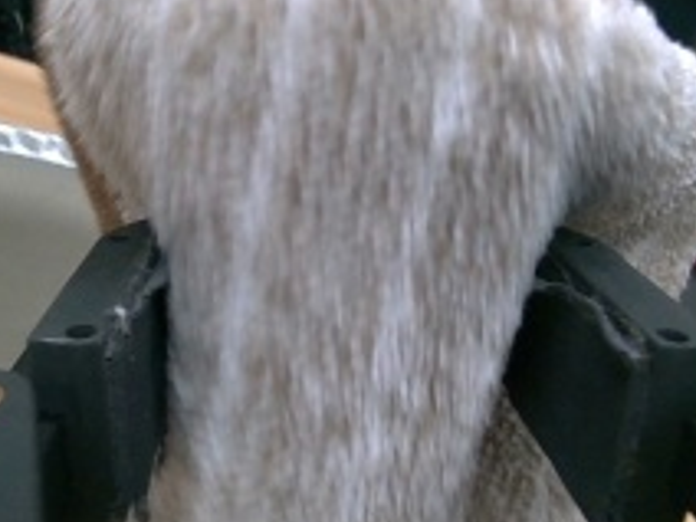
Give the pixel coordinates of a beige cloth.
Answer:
(362, 185)

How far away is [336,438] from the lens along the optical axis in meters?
0.086

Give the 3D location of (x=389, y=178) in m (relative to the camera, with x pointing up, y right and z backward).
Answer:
(0.010, 0.005, -0.084)

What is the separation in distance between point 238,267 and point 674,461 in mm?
52

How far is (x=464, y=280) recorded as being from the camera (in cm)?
8.7

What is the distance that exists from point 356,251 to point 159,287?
0.024m

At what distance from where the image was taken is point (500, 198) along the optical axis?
0.086m

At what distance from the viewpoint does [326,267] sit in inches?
3.32

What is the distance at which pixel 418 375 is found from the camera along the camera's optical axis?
87mm

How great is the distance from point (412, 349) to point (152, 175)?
0.124ft

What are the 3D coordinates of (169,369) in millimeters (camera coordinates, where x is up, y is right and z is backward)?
(-14, -22, -88)

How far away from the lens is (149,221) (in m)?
0.088

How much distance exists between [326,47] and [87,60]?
1.20 inches

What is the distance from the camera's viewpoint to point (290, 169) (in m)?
0.083

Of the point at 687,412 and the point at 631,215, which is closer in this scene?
the point at 687,412

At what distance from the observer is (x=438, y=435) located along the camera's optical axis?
0.088 m

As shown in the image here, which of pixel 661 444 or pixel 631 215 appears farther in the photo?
pixel 631 215
